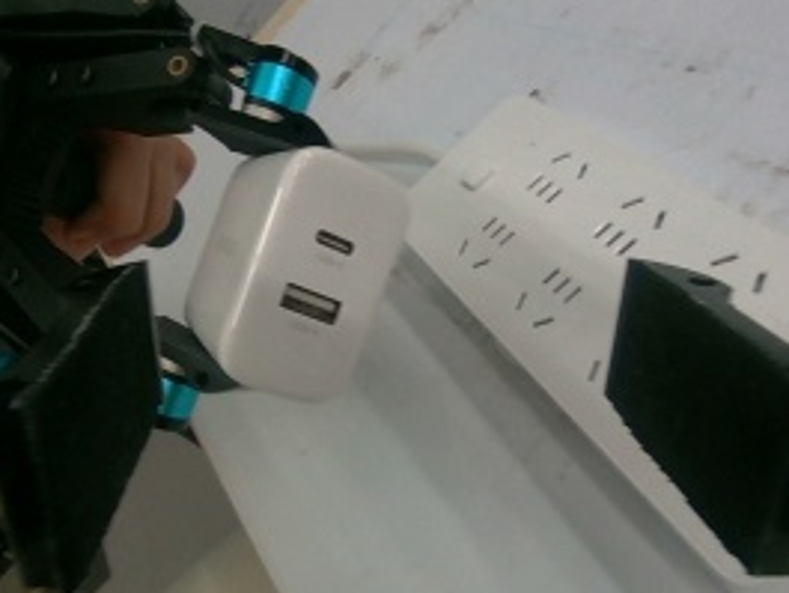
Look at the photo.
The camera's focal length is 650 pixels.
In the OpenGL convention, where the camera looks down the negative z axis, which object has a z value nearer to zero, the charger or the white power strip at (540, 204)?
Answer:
The charger
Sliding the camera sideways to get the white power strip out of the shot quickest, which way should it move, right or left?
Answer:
Left
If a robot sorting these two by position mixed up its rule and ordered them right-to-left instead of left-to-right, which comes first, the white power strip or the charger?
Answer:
The white power strip
